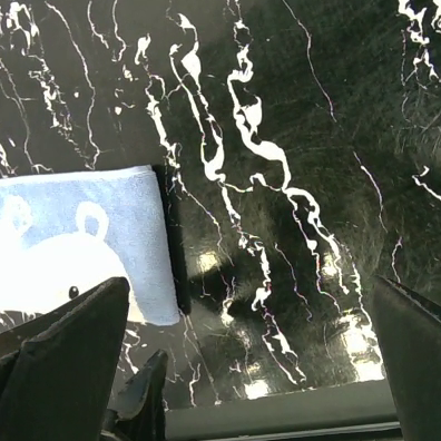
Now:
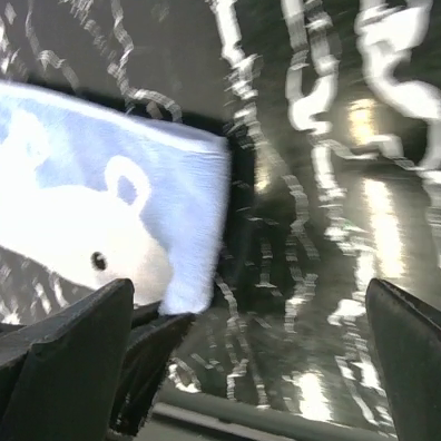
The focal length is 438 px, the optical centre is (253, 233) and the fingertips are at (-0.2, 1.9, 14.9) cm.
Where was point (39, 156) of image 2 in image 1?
[25, 226]
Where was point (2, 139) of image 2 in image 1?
out of view
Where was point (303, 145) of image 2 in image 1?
[213, 190]
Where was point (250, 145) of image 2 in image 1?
[182, 197]
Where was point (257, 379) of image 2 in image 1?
[210, 376]
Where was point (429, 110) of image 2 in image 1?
[275, 156]
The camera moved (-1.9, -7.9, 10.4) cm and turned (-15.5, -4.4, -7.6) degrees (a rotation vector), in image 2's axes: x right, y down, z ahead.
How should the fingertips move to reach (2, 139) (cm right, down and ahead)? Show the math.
Match in image 1: out of view, so can't triangulate
Depth: about 32.1 cm
Right of the camera: about -18.6 cm
Down from the camera: about -6.9 cm
Offset = (right, down, depth) - fingertips = (-18.6, -6.9, 32.1) - (-0.2, 1.9, 14.9) = (-18.4, -8.8, 17.2) cm
Between the fingers? no
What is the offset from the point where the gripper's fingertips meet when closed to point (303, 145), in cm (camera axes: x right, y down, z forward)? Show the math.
Match in image 1: (213, 190)
Lens distortion: small
Corrected for the turn = (213, 190) rotated by (15.5, 4.4, 7.6) degrees = (260, 62)
Disparity in y = 62 - 145 = -83 px
Pixels from centre = 62 - 233 = -171 px
Depth = (focal length * move down - pixels from centre * move ahead) / disparity = (438 * (-7.9) - (-171) * 10.4) / (-83) = (-3460.2 - (-1778.4)) / (-83) = -1681.8 / (-83) = 20.3 cm
Right of the camera = (x - centre x) * depth / focal length = (303 - 253) * 20.3 / 438 = 2.3 cm
Down from the camera = (y - centre y) * depth / focal length = (145 - 233) * 20.3 / 438 = -4.1 cm
Offset = (right, down, depth) - fingertips = (2.3, -4.1, 20.3) - (-0.2, 1.9, 14.9) = (2.5, -6.0, 5.4) cm
Between the fingers? no
